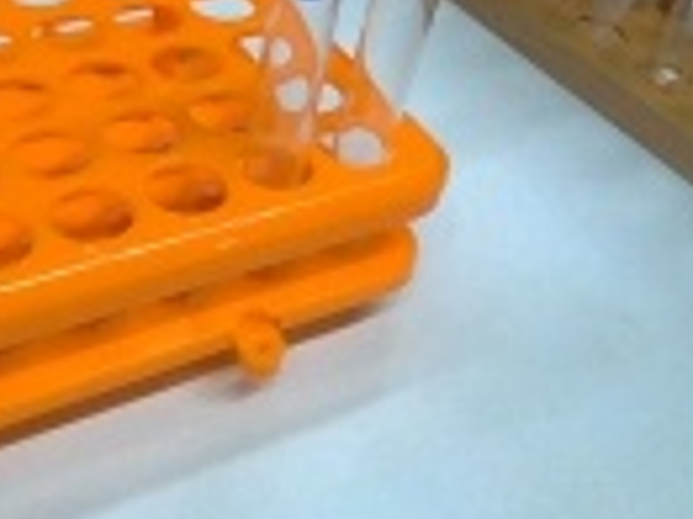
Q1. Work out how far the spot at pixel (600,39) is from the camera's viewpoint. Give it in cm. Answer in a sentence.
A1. The z-distance from the camera to the spot at pixel (600,39) is 39.3 centimeters.

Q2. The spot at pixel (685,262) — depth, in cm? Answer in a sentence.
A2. The distance between the lens and the spot at pixel (685,262) is 33.8 centimeters.

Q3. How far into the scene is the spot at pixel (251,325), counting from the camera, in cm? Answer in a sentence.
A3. Looking through the camera, the spot at pixel (251,325) is about 26.4 centimeters away.

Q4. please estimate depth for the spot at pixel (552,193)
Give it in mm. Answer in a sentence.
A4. The camera is separated from the spot at pixel (552,193) by 352 millimeters.

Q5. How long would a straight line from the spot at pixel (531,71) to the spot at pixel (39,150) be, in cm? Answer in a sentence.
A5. The direct distance between the spot at pixel (531,71) and the spot at pixel (39,150) works out to 20.3 centimeters.

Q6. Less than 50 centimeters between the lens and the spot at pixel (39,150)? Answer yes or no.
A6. Yes.

